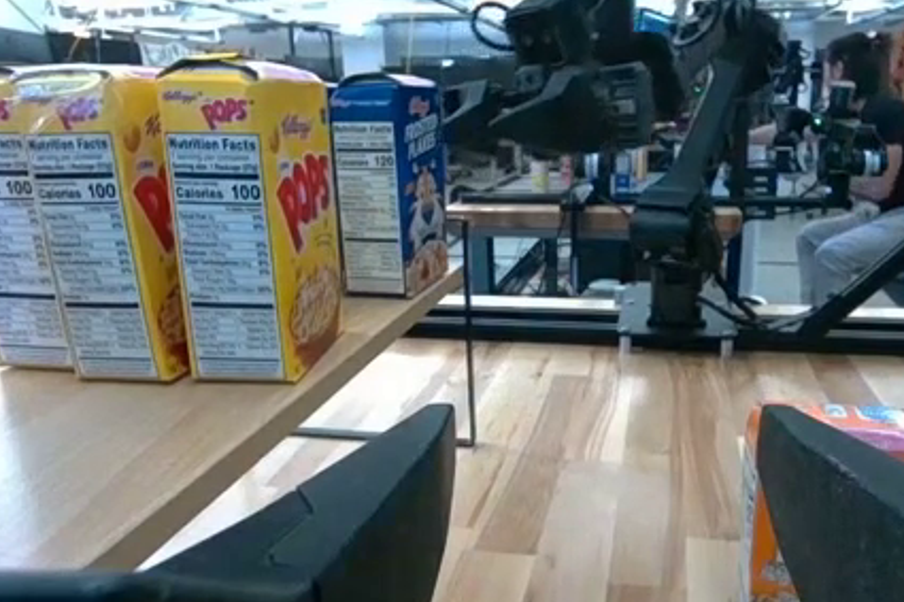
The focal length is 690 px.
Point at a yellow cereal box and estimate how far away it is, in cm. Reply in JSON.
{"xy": [88, 103], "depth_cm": 25.1}
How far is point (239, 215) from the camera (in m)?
0.259
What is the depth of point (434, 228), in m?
0.441
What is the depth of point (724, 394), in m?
0.638
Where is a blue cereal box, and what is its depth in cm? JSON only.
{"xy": [386, 103], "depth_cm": 37.2}
